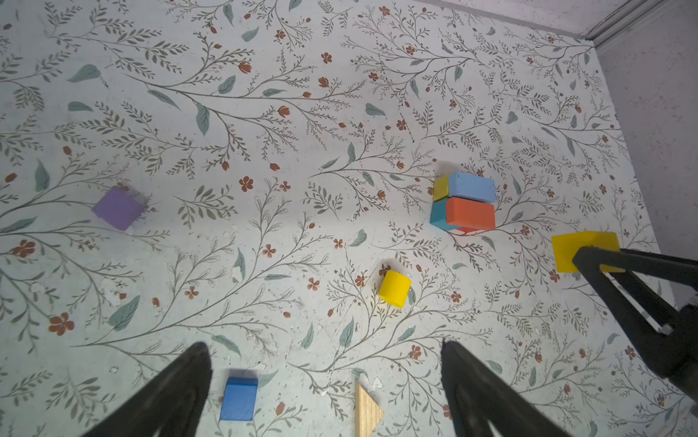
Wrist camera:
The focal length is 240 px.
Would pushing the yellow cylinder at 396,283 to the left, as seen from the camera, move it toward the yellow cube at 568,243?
no
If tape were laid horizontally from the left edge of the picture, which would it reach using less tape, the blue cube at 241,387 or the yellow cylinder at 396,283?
the blue cube
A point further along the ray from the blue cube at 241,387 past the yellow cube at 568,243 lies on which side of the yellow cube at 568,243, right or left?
right
